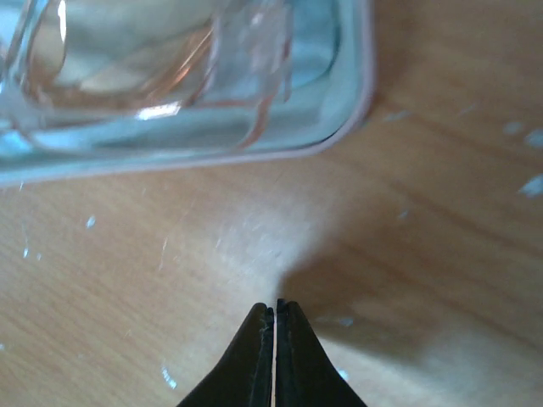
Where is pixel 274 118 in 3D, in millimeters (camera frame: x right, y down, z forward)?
(1, -21, 82)

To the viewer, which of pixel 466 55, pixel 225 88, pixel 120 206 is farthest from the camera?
pixel 120 206

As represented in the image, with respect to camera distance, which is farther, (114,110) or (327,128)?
(114,110)

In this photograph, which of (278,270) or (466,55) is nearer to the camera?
(466,55)

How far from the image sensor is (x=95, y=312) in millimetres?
142

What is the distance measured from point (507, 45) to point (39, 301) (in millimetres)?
201

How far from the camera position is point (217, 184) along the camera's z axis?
0.320 ft

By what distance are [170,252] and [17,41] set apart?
0.278 ft

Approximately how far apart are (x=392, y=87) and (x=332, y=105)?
14 mm

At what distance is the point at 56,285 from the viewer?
149 mm

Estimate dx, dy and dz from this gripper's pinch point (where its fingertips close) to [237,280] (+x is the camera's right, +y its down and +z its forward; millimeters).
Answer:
(-12, -8, 8)

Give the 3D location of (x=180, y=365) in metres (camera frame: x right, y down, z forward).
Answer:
(-0.035, 0.063, 0.127)

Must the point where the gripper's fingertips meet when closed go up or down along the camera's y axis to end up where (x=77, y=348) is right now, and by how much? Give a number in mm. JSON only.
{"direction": "down", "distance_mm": 37}

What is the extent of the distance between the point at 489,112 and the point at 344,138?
0.029 meters

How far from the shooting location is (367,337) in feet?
0.296

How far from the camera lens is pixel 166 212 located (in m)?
0.109

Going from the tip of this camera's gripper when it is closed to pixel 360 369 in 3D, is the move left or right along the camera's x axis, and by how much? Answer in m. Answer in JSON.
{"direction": "right", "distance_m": 0.024}

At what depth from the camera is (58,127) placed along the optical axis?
0.111 meters

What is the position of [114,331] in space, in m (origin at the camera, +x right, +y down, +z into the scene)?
(-0.067, 0.055, 0.140)

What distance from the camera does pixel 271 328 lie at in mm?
80

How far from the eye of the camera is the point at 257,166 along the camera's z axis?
0.091m

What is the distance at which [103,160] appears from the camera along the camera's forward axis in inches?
4.31

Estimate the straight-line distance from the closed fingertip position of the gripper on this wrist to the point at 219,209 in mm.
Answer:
35

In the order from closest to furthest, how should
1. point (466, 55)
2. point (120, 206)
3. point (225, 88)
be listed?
1. point (466, 55)
2. point (225, 88)
3. point (120, 206)

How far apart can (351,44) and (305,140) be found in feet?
0.077

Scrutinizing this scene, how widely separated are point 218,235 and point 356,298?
44 mm

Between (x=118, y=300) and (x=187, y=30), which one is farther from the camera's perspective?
(x=118, y=300)
